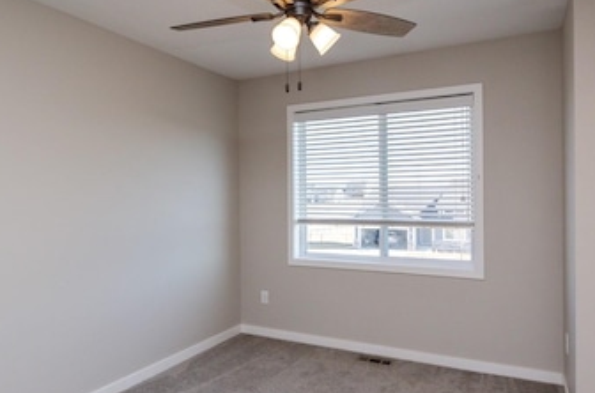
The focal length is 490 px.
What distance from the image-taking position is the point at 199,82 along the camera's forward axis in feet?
14.2

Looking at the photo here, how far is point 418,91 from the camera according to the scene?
4116mm

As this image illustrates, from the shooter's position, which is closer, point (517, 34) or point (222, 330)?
point (517, 34)

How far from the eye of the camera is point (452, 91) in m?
4.00

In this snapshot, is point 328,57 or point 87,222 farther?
point 328,57

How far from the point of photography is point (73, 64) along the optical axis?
3109mm

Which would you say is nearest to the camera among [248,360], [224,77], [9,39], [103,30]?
[9,39]

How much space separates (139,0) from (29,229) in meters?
1.46

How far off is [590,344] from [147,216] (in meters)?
2.95

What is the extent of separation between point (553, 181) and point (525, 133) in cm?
40

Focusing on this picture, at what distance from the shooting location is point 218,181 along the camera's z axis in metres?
4.52

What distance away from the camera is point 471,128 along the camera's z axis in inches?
156

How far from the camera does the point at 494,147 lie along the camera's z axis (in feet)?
12.7

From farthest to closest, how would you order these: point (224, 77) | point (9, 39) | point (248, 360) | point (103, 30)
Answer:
point (224, 77) → point (248, 360) → point (103, 30) → point (9, 39)

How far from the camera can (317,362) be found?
3.96 m

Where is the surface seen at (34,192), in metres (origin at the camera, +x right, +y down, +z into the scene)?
(-1.53, -0.02, 2.79)

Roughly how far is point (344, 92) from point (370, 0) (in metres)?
1.38

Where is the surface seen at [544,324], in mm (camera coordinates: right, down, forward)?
(1793, 955, 3631)

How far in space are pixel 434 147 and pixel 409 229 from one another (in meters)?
0.68

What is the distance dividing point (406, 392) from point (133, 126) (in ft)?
8.86

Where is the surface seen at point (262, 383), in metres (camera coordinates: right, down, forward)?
(-0.26, 1.38, 3.48)

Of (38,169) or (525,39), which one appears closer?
(38,169)

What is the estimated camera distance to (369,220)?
4.34 m
